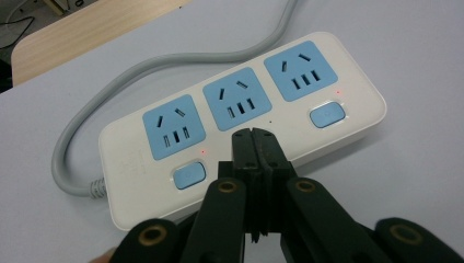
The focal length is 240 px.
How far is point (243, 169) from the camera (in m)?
0.077
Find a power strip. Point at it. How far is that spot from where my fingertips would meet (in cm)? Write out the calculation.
Where the fingertips would meet: pixel (252, 147), depth ≈ 11.4 cm
Power strip: pixel (300, 93), depth ≈ 13.8 cm
Ahead = object depth - fingertip depth = 13.8 - 11.4 = 2.4 cm
Right of the fingertips ≈ 3.0 cm
Down from the fingertips ≈ -3.0 cm
Total distance = √(ahead² + right² + down²) = √(2.4² + 3.0² + (-3.0)²) = 4.9 cm
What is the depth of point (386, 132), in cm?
15.2
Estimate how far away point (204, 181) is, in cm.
13.0
